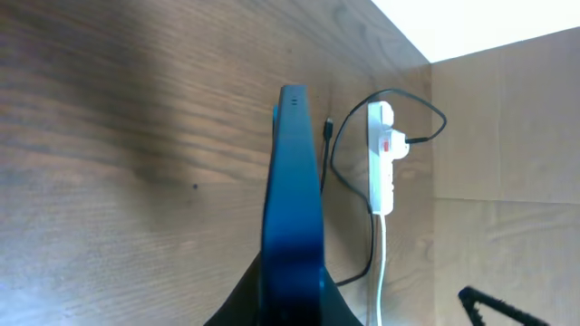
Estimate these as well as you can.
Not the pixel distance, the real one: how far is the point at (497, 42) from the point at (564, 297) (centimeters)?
65
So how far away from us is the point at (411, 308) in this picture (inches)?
28
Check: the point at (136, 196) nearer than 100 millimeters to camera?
no
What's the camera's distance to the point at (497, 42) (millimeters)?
765
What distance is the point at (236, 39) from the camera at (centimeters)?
31
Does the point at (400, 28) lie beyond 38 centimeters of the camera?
yes
